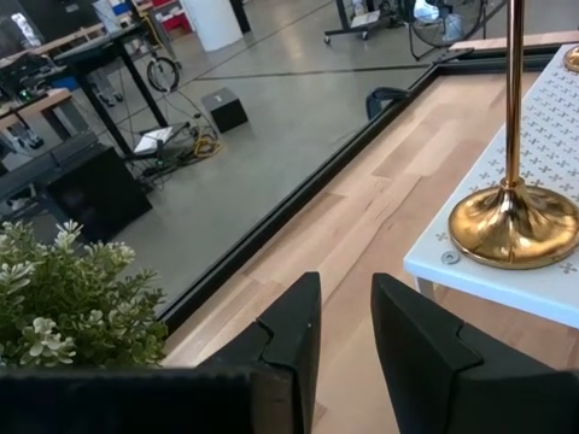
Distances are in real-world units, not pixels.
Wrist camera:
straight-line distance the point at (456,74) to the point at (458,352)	78 cm
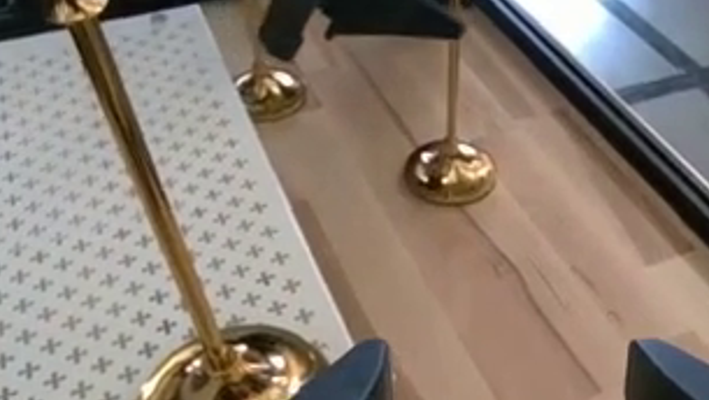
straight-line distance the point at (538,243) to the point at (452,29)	15 cm
